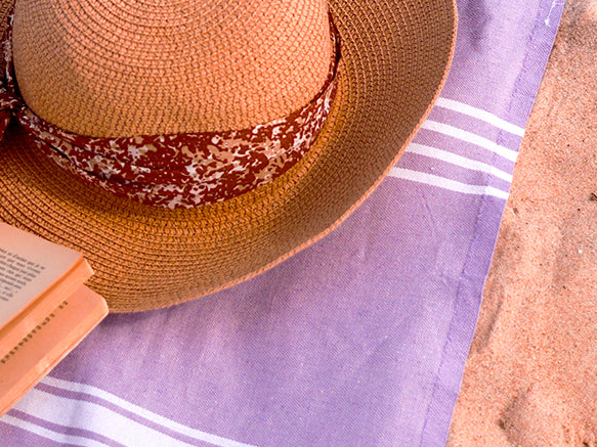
Estimate the distance that separates the wide brim straw hat near x=361, y=7 and the hat crown near x=167, y=17.
167 mm
Depth of the straw hat near x=198, y=41 from the viewer?
861 mm
How far away from the viewer does the wide brim straw hat near x=361, y=7 sit?
987 mm
